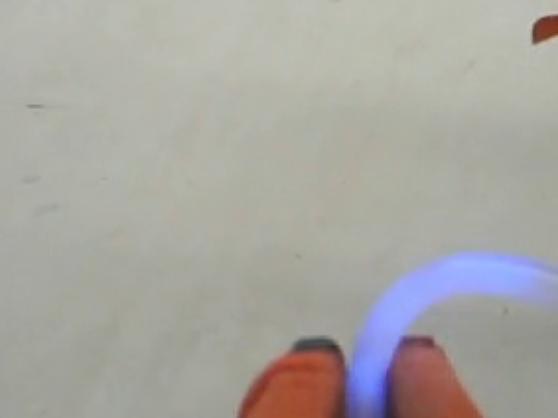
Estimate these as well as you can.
proximity winner the spot at pixel (58, 142) vs the spot at pixel (497, 245) - the spot at pixel (497, 245)
direct distance the spot at pixel (50, 188)–the spot at pixel (497, 245) - 24.0 centimeters
which nearer the spot at pixel (50, 188) vs the spot at pixel (505, 365) - the spot at pixel (505, 365)
